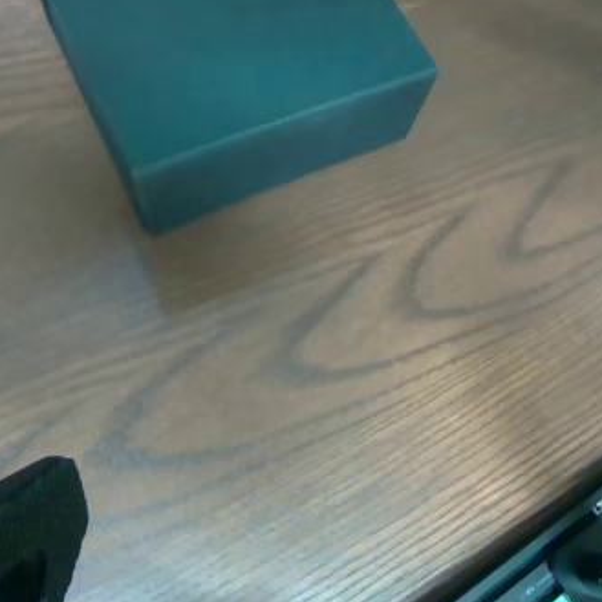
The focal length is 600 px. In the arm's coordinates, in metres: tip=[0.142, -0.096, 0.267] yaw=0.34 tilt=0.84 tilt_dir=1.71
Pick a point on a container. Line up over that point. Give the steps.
Container: at (227, 59)
Going straight down, the gripper lands at: (245, 500)
Gap right in the picture ≈ -0.032 m
Gap up in the picture ≈ 0.243 m
Picture right, in the arm's axes = (cos(yaw), sin(yaw)) = (cos(0.34), sin(0.34)) = (0.943, 0.333)
Picture up, in the arm's axes = (-sin(yaw), cos(yaw)) = (-0.333, 0.943)
Move = gap right × picture right + gap up × picture up = -0.032 × (0.943, 0.333) + 0.243 × (-0.333, 0.943) = (-0.111, 0.218) m
Goal = tip + move = (0.142, -0.096) + (-0.111, 0.218) = (0.031, 0.122) m
Distance to move = √((-0.111)² + 0.218²) = 0.245 m
Lined up before moving (within 0.02 m)? 0.245 ≥ 0.02, so no
